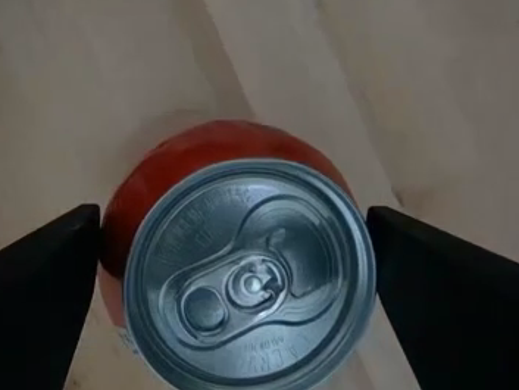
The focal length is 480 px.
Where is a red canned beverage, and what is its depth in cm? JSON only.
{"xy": [238, 255], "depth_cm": 9.6}
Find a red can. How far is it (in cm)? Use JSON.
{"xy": [218, 142], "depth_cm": 10.0}
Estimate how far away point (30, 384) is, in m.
0.071
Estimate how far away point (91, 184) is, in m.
0.220
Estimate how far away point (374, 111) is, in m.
0.223
